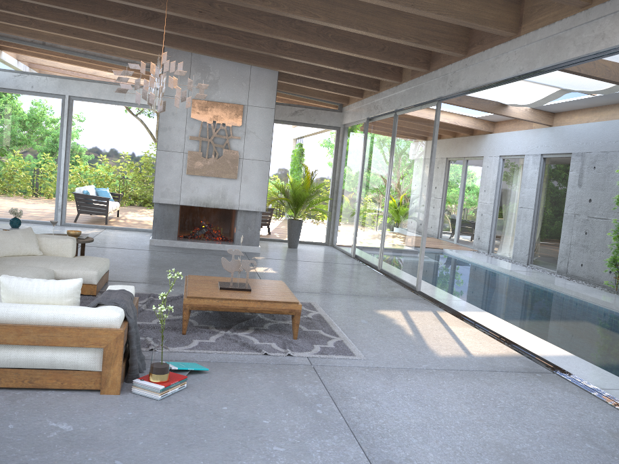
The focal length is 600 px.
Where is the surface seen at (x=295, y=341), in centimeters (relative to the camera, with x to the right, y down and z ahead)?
(-12, 98, 537)

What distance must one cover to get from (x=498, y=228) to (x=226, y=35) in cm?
882

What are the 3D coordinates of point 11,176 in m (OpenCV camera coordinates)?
(-6.09, -1.14, 12.27)

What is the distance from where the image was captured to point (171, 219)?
36.0 ft

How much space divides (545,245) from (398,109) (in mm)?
5255

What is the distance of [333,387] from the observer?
14.1ft

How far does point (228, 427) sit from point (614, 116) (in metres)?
10.3

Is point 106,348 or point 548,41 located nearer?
point 106,348

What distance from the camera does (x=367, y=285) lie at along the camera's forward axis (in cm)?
875

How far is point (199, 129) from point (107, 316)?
7.45 metres

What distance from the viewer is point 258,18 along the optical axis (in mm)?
7899

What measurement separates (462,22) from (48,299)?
465 cm

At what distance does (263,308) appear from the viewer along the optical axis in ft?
17.5

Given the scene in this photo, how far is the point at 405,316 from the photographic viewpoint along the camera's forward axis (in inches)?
273

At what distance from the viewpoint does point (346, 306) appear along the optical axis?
23.4 feet

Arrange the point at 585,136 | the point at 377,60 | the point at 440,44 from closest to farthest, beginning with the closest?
the point at 440,44
the point at 377,60
the point at 585,136

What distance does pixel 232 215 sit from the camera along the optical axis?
1256cm

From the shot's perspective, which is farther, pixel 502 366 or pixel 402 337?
pixel 402 337

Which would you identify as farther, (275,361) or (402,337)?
(402,337)

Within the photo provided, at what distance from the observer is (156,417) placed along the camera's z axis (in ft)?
11.5

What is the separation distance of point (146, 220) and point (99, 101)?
263 cm

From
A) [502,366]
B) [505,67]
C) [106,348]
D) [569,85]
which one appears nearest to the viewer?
[106,348]

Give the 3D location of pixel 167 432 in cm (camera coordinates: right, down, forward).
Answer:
(-78, 111, 333)
